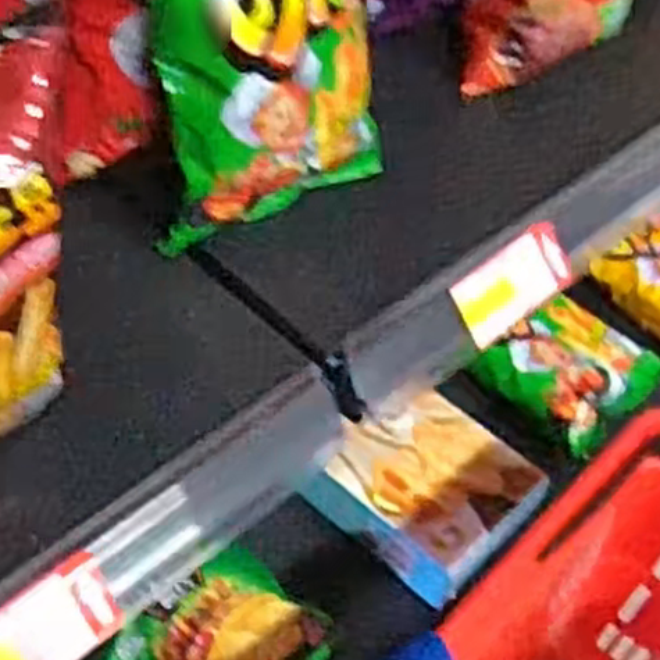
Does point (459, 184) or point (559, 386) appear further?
point (559, 386)

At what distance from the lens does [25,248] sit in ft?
1.28

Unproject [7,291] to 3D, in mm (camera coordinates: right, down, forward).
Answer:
(-124, -15, 389)

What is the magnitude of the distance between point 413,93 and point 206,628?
0.41m

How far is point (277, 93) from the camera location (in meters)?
0.52

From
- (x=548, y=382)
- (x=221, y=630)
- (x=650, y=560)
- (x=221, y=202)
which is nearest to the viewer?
(x=221, y=202)

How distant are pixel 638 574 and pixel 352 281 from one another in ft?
1.04

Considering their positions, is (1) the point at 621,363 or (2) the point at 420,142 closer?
(2) the point at 420,142

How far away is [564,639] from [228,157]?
1.725 ft

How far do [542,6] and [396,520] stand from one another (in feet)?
1.25

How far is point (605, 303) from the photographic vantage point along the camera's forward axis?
3.462 feet

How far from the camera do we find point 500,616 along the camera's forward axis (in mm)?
654

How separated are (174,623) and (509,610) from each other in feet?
0.78

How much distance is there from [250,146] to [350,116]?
0.07 m

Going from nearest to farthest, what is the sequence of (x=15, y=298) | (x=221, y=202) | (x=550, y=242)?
(x=15, y=298), (x=221, y=202), (x=550, y=242)

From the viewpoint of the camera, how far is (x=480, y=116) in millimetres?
785

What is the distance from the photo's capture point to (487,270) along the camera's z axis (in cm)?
61.0

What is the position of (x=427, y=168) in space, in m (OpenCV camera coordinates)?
(0.069, -0.116, 0.774)

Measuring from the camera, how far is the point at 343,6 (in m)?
0.52

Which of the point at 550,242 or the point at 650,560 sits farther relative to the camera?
the point at 650,560

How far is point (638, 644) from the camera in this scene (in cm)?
86.3

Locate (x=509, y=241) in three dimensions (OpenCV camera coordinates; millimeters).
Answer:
(103, -51, 621)

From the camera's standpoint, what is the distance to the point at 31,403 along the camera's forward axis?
17.55 inches
